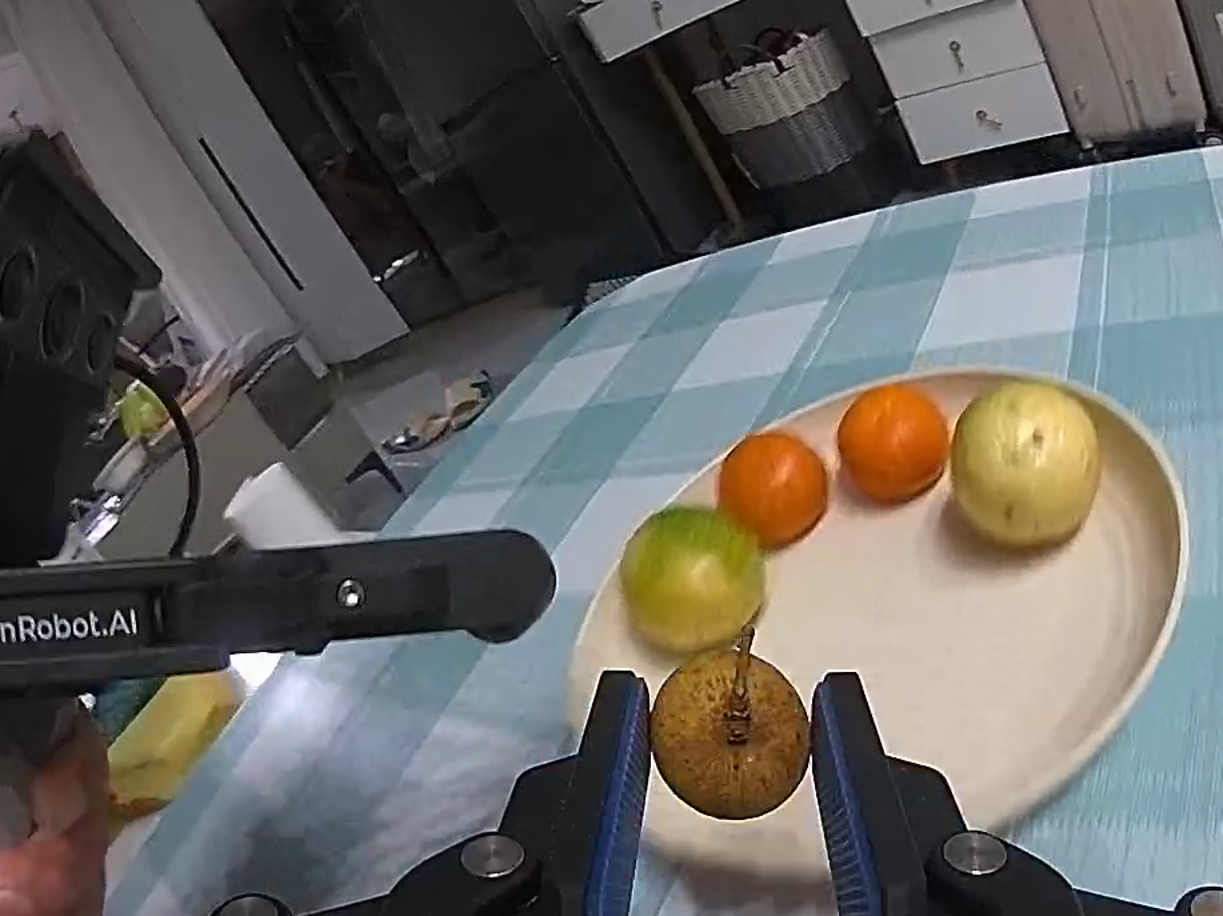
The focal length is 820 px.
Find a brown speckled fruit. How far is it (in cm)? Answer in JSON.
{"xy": [732, 743], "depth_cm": 11.6}
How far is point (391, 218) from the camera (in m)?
2.976
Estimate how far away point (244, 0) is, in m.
2.370
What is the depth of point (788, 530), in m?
0.302
